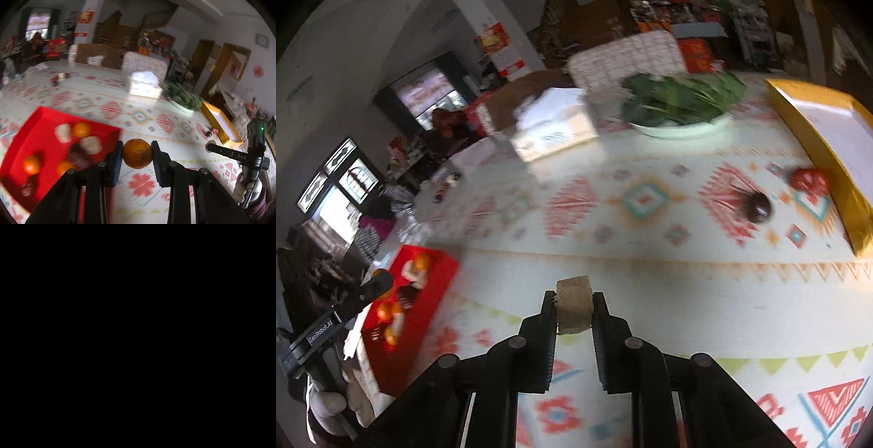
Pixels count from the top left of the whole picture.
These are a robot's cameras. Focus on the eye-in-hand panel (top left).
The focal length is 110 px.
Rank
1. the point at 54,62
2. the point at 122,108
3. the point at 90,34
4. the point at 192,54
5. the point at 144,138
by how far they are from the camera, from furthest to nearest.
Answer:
the point at 192,54
the point at 90,34
the point at 54,62
the point at 122,108
the point at 144,138

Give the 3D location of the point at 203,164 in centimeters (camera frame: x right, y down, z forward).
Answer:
(19.3, 14.3, 24.4)

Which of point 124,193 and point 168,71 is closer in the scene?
point 124,193

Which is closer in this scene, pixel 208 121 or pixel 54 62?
pixel 208 121

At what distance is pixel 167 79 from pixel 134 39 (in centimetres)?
183.7

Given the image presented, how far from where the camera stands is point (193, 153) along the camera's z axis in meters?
0.27

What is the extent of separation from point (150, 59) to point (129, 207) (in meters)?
0.95

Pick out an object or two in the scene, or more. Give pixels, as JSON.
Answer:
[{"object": "red tray", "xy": [39, 119]}]

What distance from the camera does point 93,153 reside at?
0.593ft

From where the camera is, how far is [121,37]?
2852 mm

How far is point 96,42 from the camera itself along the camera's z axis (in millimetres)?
2623

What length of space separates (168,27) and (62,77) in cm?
473.2

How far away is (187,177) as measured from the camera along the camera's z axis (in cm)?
5.6

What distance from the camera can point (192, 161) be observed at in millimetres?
245

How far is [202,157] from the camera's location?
0.872ft

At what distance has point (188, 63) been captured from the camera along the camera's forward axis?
320.2 centimetres

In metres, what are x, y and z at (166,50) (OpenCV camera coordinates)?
(0.804, -1.833, 2.465)

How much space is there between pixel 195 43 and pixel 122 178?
4.56 meters
